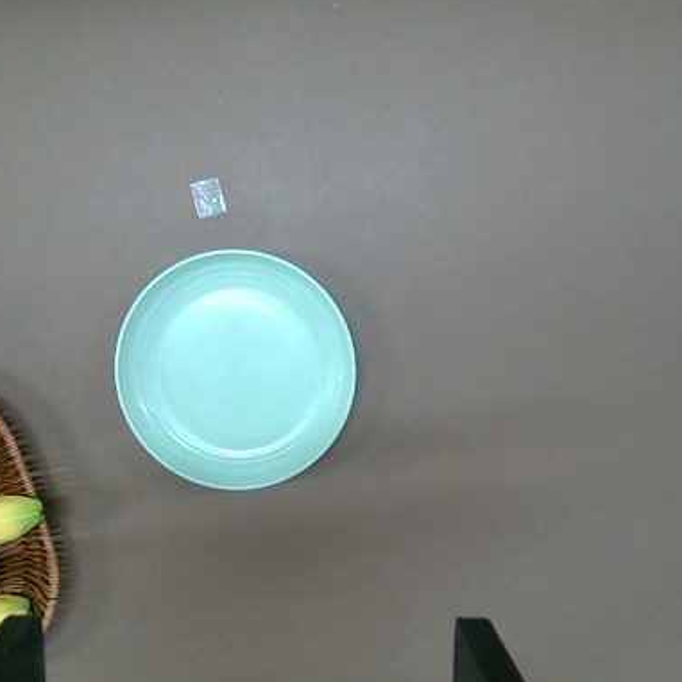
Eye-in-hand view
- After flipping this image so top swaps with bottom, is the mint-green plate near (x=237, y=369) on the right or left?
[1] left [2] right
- 1
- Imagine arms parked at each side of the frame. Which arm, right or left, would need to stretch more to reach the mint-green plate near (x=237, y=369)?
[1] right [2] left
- 1
